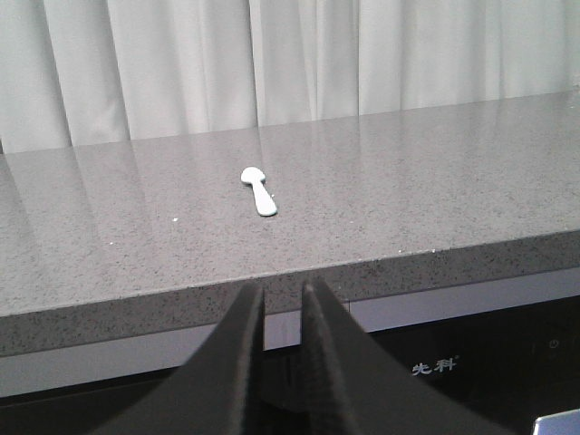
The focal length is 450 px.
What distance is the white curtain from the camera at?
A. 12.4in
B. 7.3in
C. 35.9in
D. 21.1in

C

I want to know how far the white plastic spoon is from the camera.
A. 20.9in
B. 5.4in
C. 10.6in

A

